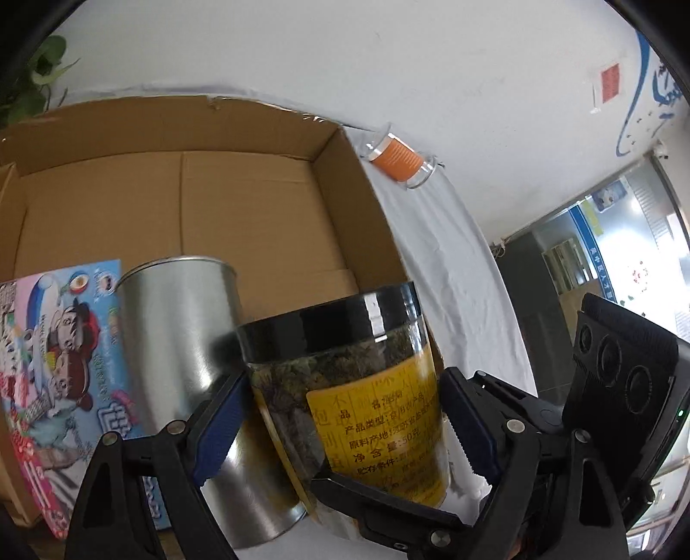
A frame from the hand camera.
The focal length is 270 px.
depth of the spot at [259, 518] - 9.1 centimetres
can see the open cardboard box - Yep
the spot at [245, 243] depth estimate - 22.1 centimetres
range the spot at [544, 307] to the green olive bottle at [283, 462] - Green olive bottle not visible
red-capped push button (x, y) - Can't see any red-capped push button
